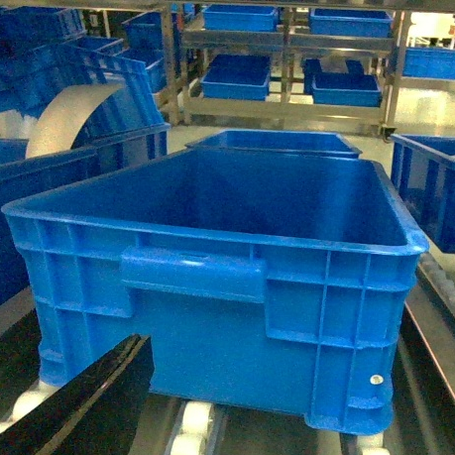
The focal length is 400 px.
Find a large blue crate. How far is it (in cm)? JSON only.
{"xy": [259, 263], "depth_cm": 28.0}
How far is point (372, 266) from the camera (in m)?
0.279
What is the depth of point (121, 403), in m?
0.083
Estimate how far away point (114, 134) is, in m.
0.798
